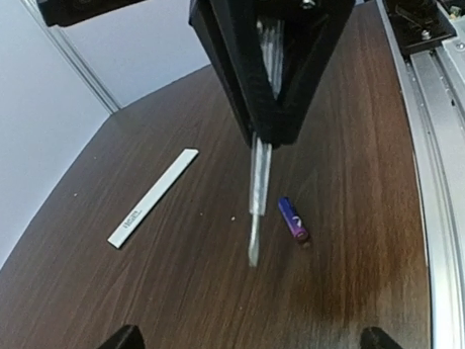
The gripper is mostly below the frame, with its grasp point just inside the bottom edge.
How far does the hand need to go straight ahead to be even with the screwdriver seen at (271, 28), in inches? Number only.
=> 3.5
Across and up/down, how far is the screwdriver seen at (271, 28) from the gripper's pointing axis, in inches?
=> right 0.3, up 3.3
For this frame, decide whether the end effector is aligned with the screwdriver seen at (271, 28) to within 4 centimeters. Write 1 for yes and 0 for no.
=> 0
